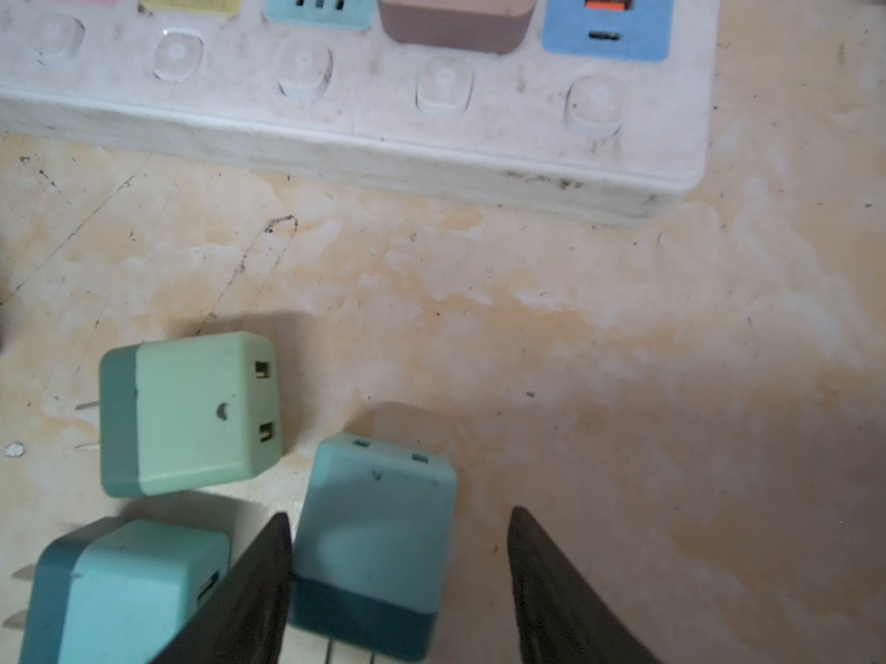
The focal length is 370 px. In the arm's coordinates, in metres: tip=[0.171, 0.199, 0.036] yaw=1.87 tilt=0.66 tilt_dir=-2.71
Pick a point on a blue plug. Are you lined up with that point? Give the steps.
Blue plug: at (375, 517)
Going straight down, the gripper lands at: (392, 534)
Gap right in the picture ≈ -0.004 m
Gap up in the picture ≈ 0.003 m
Picture right, in the arm's axes = (cos(yaw), sin(yaw)) = (cos(1.87), sin(1.87)) = (-0.295, 0.956)
Picture up, in the arm's axes = (-sin(yaw), cos(yaw)) = (-0.956, -0.295)
Move = gap right × picture right + gap up × picture up = -0.004 × (-0.295, 0.956) + 0.003 × (-0.956, -0.295) = (-0.002, -0.005) m
Target = tip + move = (0.171, 0.199) + (-0.002, -0.005) = (0.169, 0.194) m
Length of the move = √((-0.002)² + (-0.005)²) = 0.005 m
Lined up (within 0.02 m)? 0.005 < 0.02, so yes
